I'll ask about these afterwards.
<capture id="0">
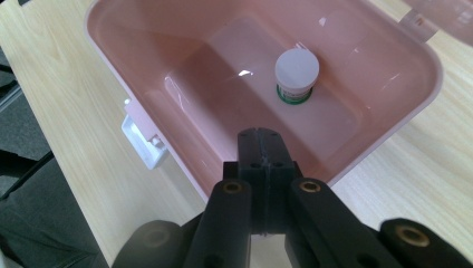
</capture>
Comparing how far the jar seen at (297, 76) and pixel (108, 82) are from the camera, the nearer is the jar seen at (297, 76).
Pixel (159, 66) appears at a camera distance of 29.0 cm.
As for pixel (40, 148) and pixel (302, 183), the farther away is pixel (40, 148).
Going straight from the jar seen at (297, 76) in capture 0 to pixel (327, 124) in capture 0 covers 7.1 cm.
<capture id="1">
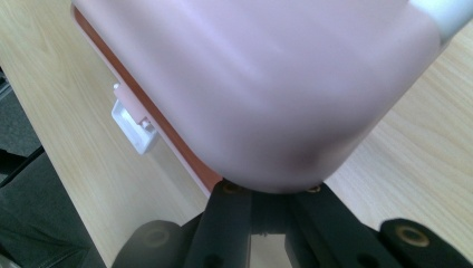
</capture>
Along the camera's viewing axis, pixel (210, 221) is 6.1 cm out.
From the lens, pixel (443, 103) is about 25.0 cm away.
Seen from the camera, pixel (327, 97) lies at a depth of 8.4 cm.
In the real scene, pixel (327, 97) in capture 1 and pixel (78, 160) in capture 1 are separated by 32.1 cm, point to point.
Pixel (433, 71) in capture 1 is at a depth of 25.8 cm.
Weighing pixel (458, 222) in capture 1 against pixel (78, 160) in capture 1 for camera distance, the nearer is pixel (458, 222) in capture 1.
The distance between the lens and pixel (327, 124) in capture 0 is 26.0 cm.
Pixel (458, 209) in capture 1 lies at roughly 23.1 cm from the camera.
